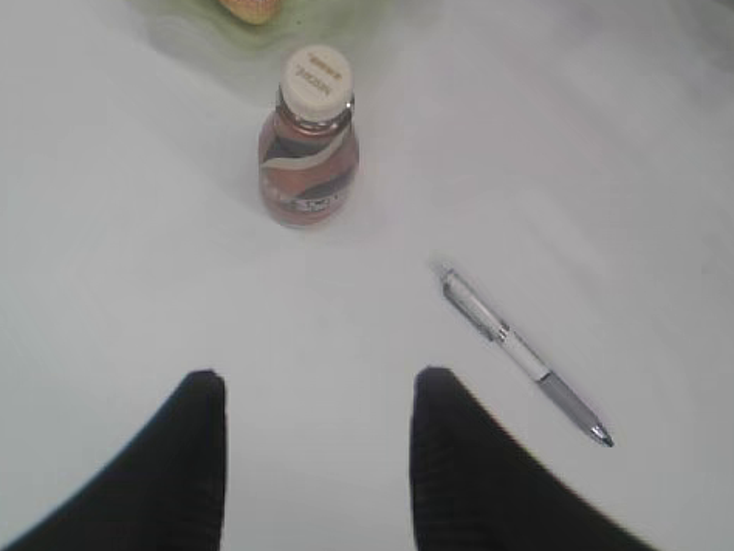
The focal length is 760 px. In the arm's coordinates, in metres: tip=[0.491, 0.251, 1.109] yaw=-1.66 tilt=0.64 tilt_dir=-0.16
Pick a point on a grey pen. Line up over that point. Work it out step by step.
Grey pen: pixel (457, 291)
Where the gripper would land: (281, 431)
Error right in the picture ≈ 0.108 m
Error up in the picture ≈ 0.085 m
Picture right, in the arm's axes = (cos(yaw), sin(yaw)) = (cos(-1.66), sin(-1.66)) = (-0.089, -0.996)
Picture up, in the arm's axes = (-sin(yaw), cos(yaw)) = (0.996, -0.089)
Move = error right · picture right + error up · picture up = 0.108 · (-0.089, -0.996) + 0.085 · (0.996, -0.089) = (0.075, -0.115) m
New position = tip + move = (0.491, 0.251) + (0.075, -0.115) = (0.566, 0.136) m
Length of the move = √(0.075² + (-0.115)²) = 0.137 m
Lined up before the move (within 0.02 m)? 0.137 ≥ 0.02, so no
